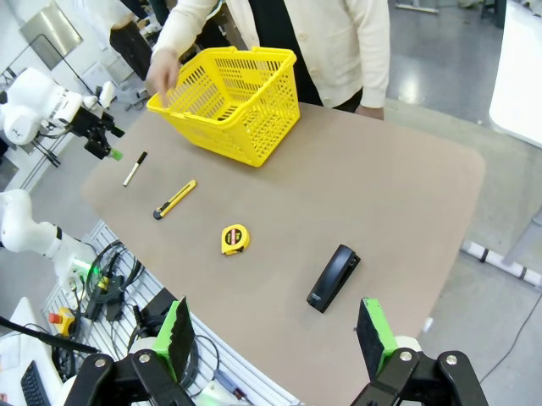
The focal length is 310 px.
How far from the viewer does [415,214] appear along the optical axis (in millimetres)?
536

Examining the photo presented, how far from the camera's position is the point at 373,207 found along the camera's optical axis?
576 mm

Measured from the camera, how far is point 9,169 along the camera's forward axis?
3084 millimetres

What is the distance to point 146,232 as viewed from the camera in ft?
2.513

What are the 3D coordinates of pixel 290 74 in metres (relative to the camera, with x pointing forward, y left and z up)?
(0.642, -0.042, 0.306)

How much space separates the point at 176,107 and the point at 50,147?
3944mm

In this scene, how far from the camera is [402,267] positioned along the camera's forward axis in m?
0.496

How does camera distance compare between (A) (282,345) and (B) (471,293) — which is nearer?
(A) (282,345)

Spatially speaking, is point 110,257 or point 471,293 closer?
point 110,257

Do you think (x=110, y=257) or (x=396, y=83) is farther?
(x=396, y=83)

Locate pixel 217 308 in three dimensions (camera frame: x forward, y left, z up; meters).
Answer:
(0.580, 0.106, -0.193)

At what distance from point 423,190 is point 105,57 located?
4543 millimetres

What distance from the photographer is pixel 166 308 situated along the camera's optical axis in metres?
0.782

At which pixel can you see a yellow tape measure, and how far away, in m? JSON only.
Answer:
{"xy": [235, 239], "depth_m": 0.628}

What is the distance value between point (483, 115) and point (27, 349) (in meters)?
2.741

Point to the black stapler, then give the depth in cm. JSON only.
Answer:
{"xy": [334, 277], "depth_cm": 48.8}

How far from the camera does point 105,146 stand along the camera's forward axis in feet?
2.121

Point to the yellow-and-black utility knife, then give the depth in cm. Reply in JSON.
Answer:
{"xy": [174, 200], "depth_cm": 77.5}

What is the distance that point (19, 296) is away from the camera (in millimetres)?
2386

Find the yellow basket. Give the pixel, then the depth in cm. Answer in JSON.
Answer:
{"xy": [229, 102], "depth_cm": 91.0}

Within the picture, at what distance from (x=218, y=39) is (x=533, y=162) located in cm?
232.7

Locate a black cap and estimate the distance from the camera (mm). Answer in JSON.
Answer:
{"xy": [143, 157], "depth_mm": 950}
